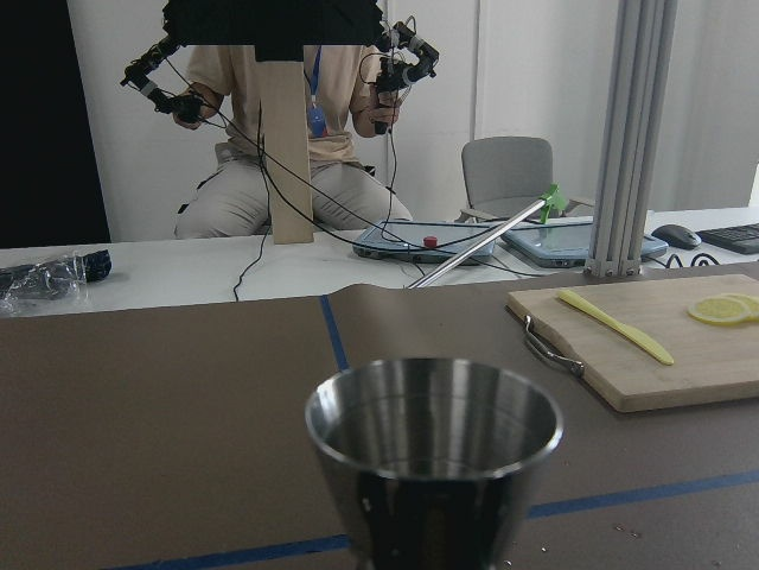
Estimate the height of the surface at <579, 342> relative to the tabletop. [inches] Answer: 0.6
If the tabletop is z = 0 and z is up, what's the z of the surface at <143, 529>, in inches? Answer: 0.0
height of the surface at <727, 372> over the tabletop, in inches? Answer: 0.6
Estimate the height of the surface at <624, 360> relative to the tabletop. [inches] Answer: 0.6
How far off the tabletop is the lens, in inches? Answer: 10.4
